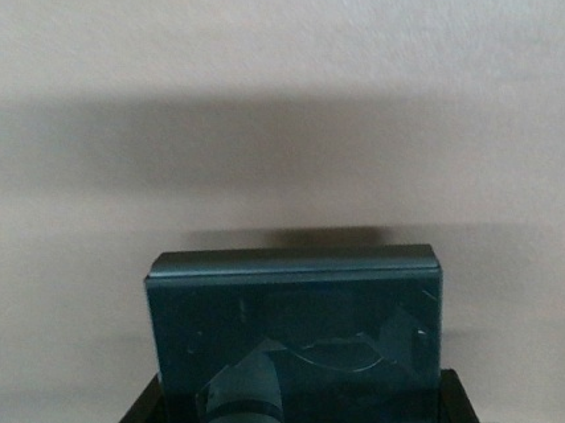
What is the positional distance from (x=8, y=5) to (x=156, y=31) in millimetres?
43

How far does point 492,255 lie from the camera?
0.157 meters

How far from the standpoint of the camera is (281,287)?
0.402 ft

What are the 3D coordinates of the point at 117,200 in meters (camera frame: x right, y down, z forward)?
(-0.051, -0.004, 0.167)

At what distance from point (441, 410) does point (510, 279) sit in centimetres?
5.1

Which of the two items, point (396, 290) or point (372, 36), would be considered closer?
point (396, 290)

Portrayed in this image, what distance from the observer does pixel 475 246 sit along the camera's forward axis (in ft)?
0.514

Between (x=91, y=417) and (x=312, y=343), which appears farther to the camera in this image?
(x=91, y=417)

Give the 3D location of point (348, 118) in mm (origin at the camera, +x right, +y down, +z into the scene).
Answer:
(20, -28, 151)

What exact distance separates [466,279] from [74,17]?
14.2 centimetres

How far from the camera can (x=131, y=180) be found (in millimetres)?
164

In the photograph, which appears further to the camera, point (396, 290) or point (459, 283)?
point (459, 283)

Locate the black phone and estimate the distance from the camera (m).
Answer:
(299, 357), 0.128 m

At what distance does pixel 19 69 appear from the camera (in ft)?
0.520

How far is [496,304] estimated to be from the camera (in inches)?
6.34

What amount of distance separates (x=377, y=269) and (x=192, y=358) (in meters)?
0.051

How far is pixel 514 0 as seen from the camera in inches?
5.35

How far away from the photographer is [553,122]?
0.143 m
